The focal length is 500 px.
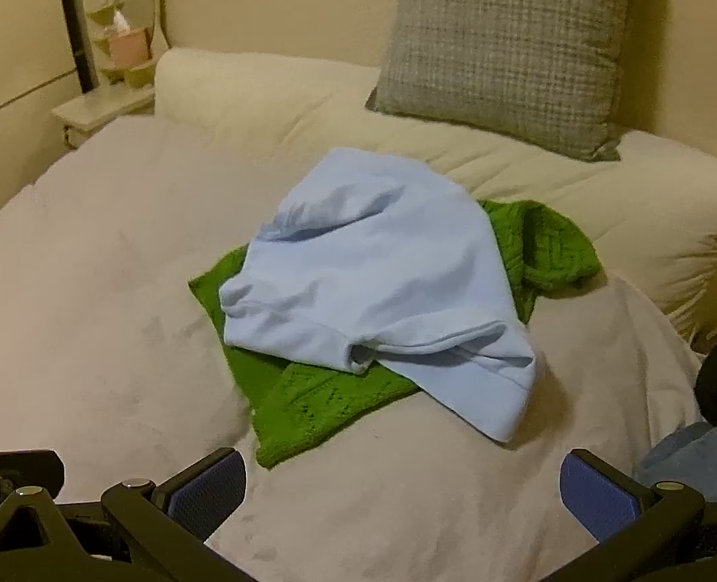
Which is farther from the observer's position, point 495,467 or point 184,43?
point 184,43

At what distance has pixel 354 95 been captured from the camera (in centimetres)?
85.6

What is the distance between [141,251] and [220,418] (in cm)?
34.3

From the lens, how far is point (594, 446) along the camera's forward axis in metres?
0.44

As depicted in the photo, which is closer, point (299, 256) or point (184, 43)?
point (299, 256)

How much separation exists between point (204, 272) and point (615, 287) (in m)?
0.55

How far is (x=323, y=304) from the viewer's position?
1.850 ft

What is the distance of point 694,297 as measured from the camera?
57.1 centimetres

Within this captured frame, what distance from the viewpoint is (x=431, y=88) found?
0.71m

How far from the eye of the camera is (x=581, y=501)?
4.08 inches

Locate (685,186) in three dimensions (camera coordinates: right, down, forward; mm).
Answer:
(422, -149, 544)

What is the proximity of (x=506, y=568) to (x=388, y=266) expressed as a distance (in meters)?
0.35

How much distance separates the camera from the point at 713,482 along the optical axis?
0.33 meters

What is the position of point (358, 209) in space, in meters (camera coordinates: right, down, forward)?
(-0.001, -0.108, 0.659)

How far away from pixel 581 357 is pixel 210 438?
422 mm

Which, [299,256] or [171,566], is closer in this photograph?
[171,566]

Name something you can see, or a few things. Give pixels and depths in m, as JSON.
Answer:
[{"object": "long white pillow", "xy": [638, 202], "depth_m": 0.571}, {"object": "pale grey cover", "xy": [69, 316], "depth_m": 0.661}, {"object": "light blue shirt", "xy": [377, 282], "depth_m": 0.554}, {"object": "checked grey cushion", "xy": [511, 21], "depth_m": 0.591}, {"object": "green knitted garment", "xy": [317, 403], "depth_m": 0.508}]

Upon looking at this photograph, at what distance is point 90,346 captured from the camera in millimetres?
612
